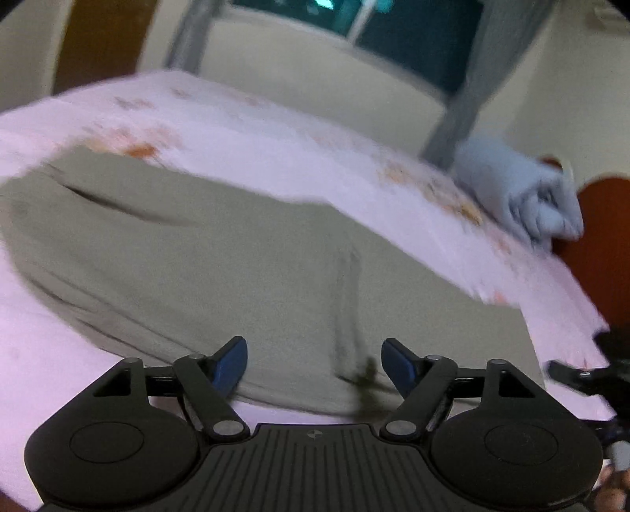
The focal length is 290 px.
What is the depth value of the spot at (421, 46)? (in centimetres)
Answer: 136.0
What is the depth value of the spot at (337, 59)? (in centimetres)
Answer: 140.2
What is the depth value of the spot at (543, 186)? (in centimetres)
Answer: 80.3
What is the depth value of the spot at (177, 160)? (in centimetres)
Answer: 37.1
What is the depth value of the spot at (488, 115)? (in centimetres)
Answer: 155.3
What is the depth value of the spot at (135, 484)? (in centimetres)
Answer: 3.8
